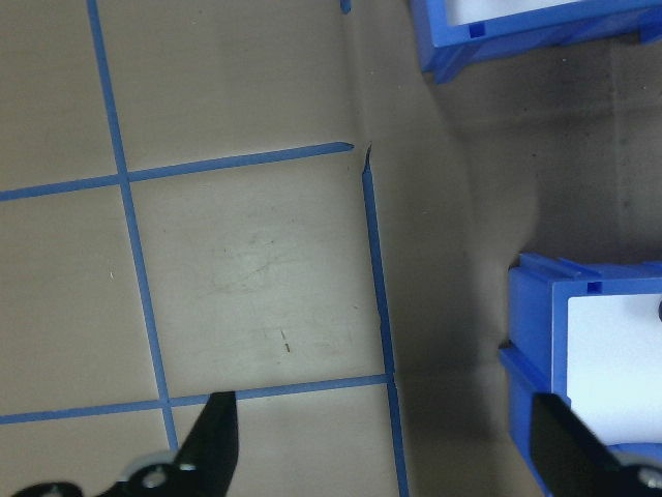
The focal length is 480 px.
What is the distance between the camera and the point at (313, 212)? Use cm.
47.2cm.
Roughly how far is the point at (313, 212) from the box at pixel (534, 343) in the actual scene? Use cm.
23.3cm.
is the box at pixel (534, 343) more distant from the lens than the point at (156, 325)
No.
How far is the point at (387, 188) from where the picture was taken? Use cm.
46.5cm.
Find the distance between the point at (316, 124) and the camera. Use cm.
46.0cm.
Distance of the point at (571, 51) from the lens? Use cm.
43.9cm.
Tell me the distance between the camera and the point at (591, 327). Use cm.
44.8cm.
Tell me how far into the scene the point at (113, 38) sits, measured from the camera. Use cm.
45.8cm.
